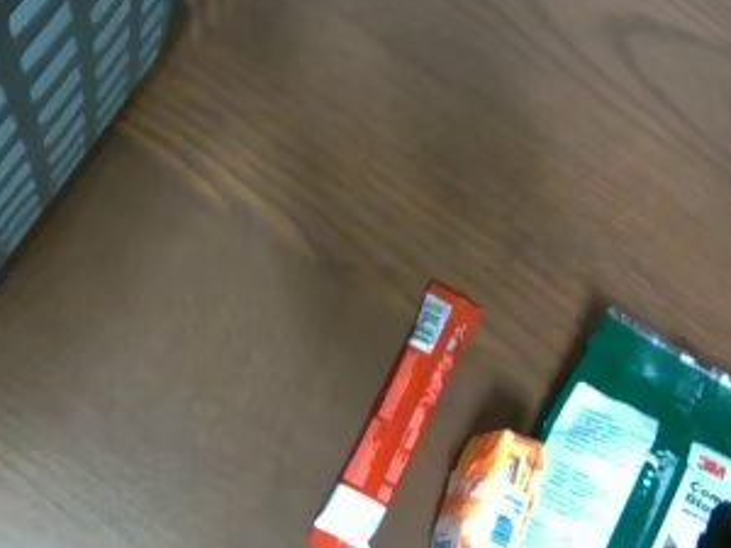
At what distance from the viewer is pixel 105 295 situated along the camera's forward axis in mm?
419

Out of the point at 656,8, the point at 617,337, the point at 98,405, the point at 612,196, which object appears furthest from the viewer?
the point at 656,8

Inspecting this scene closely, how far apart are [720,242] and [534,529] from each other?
0.227m

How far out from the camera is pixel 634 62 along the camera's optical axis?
530mm

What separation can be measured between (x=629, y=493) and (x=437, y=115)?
9.56 inches

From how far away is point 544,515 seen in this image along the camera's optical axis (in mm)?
417

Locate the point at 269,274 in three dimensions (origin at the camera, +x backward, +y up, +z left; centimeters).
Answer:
(-44.1, 0.0, 5.4)

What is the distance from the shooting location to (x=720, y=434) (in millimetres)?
431

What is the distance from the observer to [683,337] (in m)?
0.487

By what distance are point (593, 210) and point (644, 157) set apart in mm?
56

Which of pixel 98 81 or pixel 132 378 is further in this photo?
pixel 132 378

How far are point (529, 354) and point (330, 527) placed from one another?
0.151 meters

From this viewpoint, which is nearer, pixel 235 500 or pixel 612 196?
pixel 235 500

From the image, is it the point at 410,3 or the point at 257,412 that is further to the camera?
the point at 410,3

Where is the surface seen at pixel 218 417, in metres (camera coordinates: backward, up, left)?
(-0.416, -0.076, 0.078)

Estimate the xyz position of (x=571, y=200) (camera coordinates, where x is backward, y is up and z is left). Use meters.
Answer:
(-0.494, 0.045, -0.127)

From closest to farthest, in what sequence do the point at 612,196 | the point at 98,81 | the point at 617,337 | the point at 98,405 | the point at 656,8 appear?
the point at 98,81 < the point at 98,405 < the point at 617,337 < the point at 612,196 < the point at 656,8

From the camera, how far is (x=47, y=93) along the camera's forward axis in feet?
0.953

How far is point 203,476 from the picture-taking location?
40.7cm

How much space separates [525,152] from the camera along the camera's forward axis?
495mm

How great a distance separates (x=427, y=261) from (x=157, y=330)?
0.158m

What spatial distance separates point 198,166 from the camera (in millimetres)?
448

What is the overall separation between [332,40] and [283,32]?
1.19 inches
